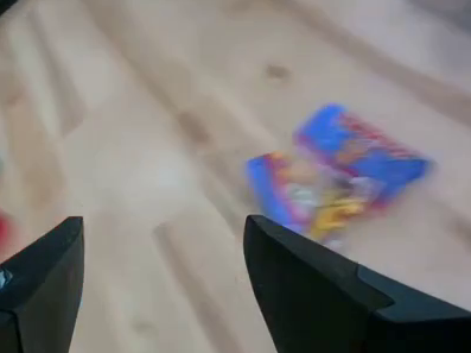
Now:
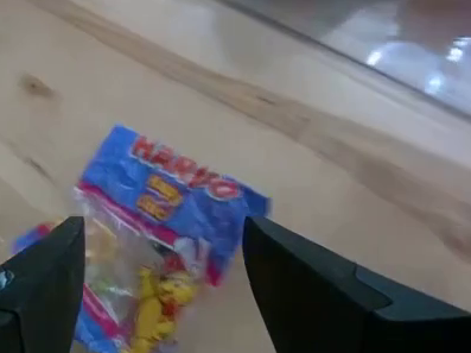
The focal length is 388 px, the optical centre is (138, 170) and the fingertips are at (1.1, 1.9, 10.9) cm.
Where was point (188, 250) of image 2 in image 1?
[363, 184]
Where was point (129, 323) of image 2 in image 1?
[311, 218]
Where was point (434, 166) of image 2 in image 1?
out of view
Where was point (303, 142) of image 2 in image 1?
out of view
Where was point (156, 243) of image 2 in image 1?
[340, 177]
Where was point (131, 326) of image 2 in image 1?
[311, 219]
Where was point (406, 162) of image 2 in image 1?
out of view
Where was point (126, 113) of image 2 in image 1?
[341, 96]
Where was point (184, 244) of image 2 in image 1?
[361, 180]
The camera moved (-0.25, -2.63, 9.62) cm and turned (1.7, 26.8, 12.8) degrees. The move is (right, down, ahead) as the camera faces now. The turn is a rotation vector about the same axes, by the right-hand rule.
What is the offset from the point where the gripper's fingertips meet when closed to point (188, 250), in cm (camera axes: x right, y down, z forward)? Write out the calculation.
In image 1: (363, 184)
Lens distortion: small
With the camera's turn undone = (363, 184) rotated by (-1.7, -26.8, -12.8) degrees = (161, 168)
Disparity in y = 168 − 250 = -82 px
Pixels from centre = 168 − 170 = -2 px
Depth = (focal length × move down − pixels from centre × move ahead) ÷ disparity = (388 × (-2.63) − (-2) × 9.62) ÷ (-82) = (-1020.44 − (-19.24)) ÷ (-82) = -1001.2 ÷ (-82) = 12.2 cm
Right of the camera = (x − centre x) × depth ÷ focal length = (188 − 138) × 12.2 ÷ 388 = 1.6 cm
Down from the camera = (y − centre y) × depth ÷ focal length = (250 − 170) × 12.2 ÷ 388 = 2.5 cm
From the fingertips = (right, down, depth) − fingertips = (1.6, 2.5, 12.2) − (1.1, 1.9, 10.9) = (0.5, 0.6, 1.3) cm
Between the fingers? maybe
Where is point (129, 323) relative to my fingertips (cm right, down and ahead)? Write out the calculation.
In image 1: (311, 218)
Lens distortion: small
With the camera's turn undone = (311, 218) rotated by (-1.7, -26.8, -12.8) degrees = (128, 208)
Disparity in y = 208 − 323 = -115 px
Pixels from centre = 208 − 170 = 38 px
Depth = (focal length × move down − pixels from centre × move ahead) ÷ disparity = (388 × (-2.63) − 38 × 9.62) ÷ (-115) = (-1020.44 − 365.56) ÷ (-115) = -1386 ÷ (-115) = 12.1 cm
Right of the camera = (x − centre x) × depth ÷ focal length = (129 − 138) × 12.1 ÷ 388 = -0.3 cm
Down from the camera = (y − centre y) × depth ÷ focal length = (323 − 170) × 12.1 ÷ 388 = 4.8 cm
From the fingertips = (right, down, depth) − fingertips = (-0.3, 4.8, 12.1) − (1.1, 1.9, 10.9) = (-1.4, 2.9, 1.2) cm
Between the fingers? no
